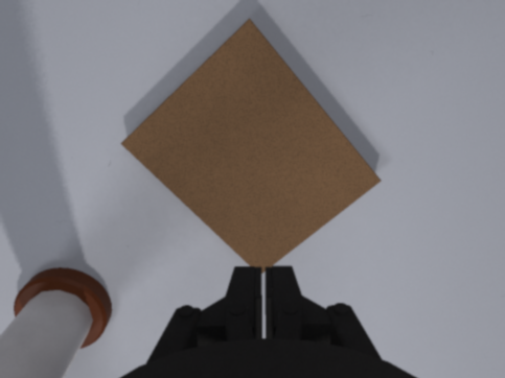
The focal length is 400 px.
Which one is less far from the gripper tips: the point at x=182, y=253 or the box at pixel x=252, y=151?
The box at pixel x=252, y=151 sits closer.
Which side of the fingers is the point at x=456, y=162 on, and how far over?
Should be 7.2 inches to the right.
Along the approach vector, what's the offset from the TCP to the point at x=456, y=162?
Estimated 9.1 inches.
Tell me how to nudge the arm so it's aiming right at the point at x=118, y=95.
Just 4.8 inches to the left and 1.3 inches up.
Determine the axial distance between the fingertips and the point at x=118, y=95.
Estimated 8.9 inches.
